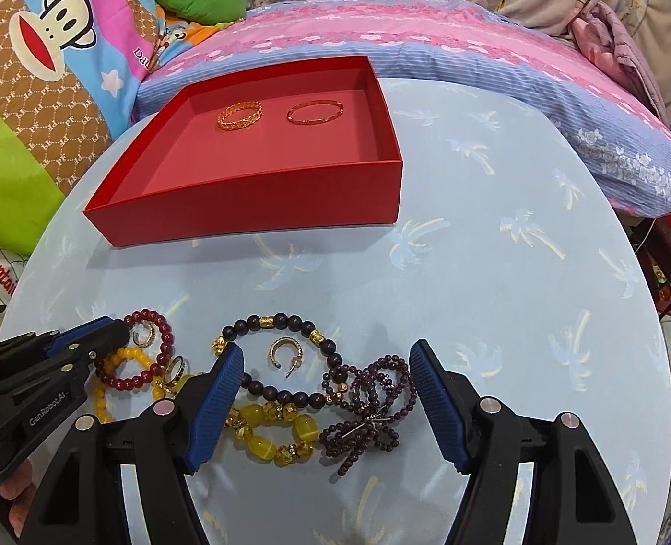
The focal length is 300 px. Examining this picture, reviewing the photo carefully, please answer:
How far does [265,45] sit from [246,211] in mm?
440

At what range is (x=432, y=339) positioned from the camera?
0.490 ft

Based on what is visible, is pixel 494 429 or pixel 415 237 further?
pixel 415 237

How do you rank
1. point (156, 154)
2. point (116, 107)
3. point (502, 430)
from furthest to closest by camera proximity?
1. point (116, 107)
2. point (156, 154)
3. point (502, 430)

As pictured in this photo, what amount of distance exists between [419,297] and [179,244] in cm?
17.4

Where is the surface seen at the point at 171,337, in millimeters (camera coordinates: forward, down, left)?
(160, 40, 101)

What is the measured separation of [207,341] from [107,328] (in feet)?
0.22

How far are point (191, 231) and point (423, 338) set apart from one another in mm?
169

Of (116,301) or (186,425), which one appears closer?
(186,425)

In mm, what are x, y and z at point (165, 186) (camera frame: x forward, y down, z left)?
(247, -85, 165)

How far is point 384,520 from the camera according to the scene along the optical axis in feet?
0.33

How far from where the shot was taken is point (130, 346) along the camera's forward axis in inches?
6.29

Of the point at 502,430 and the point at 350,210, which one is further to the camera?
the point at 350,210

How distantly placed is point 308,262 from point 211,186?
0.08 m

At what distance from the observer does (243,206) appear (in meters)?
0.18

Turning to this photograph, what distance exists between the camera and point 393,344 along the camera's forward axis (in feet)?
0.49

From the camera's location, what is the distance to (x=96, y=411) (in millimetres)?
133

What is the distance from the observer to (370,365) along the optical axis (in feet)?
0.47

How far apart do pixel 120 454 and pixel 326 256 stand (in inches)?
6.02

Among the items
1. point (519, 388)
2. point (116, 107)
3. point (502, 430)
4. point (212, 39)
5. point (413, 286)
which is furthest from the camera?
point (212, 39)

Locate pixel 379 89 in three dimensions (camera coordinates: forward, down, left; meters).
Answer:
(0.214, -0.153, -0.038)

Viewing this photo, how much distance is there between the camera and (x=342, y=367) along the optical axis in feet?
0.46

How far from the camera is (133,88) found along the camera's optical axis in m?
0.39
